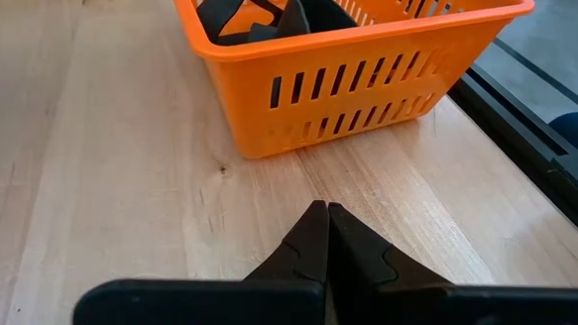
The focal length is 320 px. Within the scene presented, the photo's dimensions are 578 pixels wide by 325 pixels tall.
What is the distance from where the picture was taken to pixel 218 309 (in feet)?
0.118

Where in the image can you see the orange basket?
(371, 68)

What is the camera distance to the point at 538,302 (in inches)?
1.37

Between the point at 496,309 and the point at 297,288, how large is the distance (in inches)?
0.88

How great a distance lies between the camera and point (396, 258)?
0.223 feet

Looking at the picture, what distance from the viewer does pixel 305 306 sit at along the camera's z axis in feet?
0.117

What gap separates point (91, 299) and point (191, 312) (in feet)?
0.037

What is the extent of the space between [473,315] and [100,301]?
0.042 metres

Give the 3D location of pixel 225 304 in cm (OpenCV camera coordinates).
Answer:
(-0.7, 1.6, 3.6)

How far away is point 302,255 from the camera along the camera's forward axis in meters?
0.069

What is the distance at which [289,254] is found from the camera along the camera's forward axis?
6.9 cm

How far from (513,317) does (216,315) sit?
0.034 metres

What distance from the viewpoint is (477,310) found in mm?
35

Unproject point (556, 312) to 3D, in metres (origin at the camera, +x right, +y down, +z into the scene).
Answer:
(0.030, 0.017, 0.035)

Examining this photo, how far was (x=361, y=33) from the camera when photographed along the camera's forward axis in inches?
4.97
